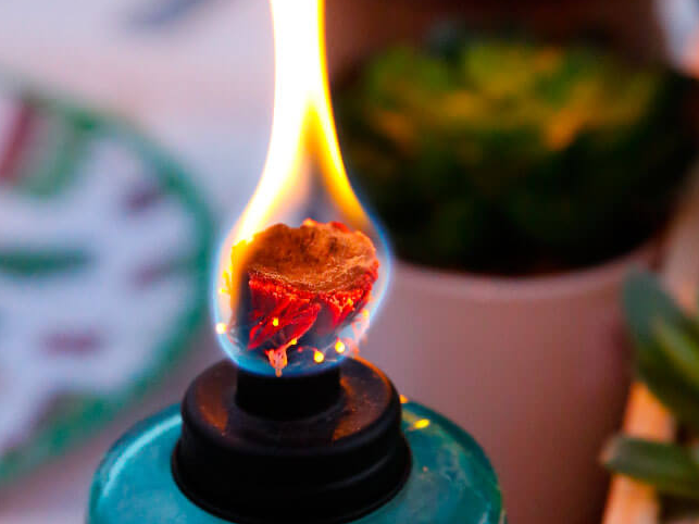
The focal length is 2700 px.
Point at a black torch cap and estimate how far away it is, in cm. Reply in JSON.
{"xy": [290, 446], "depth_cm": 50.8}
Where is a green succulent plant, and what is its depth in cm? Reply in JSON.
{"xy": [516, 149], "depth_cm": 65.6}
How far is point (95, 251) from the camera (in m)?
0.80
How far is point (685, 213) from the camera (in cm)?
71.3
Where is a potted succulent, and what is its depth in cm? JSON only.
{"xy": [519, 241], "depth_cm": 66.8}
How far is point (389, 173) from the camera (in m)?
0.66
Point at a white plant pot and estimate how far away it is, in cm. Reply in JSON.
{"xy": [516, 379], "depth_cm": 66.6}
